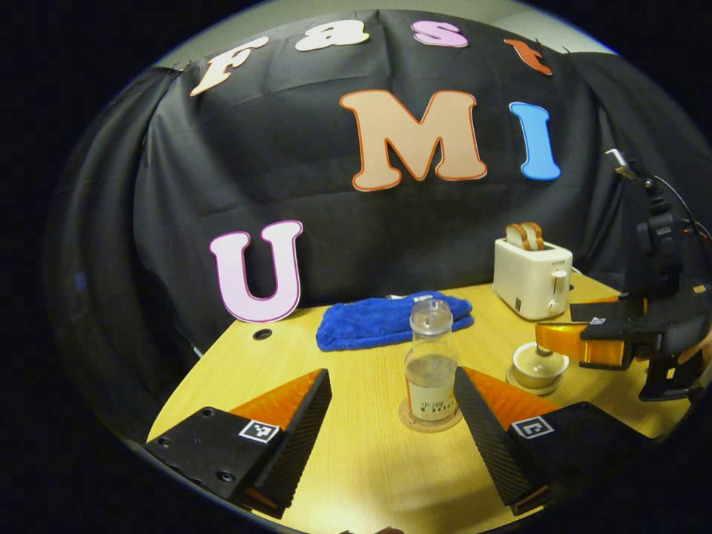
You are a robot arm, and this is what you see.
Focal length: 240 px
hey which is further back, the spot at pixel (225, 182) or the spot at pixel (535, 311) The spot at pixel (225, 182).
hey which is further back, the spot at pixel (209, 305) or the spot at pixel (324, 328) The spot at pixel (209, 305).
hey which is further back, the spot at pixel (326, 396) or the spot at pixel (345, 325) The spot at pixel (345, 325).
